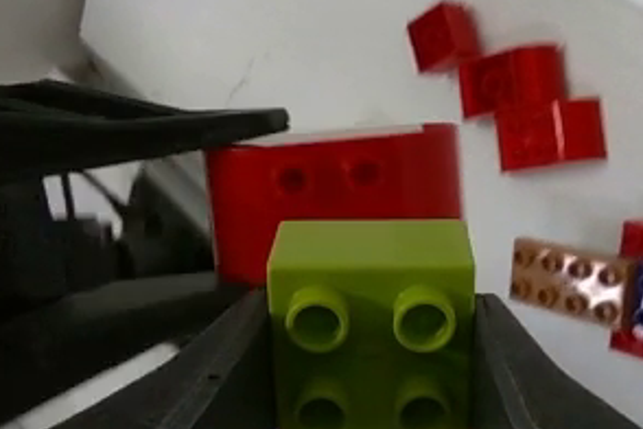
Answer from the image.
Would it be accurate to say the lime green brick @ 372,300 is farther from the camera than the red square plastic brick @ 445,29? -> No
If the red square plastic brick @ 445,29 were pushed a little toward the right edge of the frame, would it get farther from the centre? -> Yes
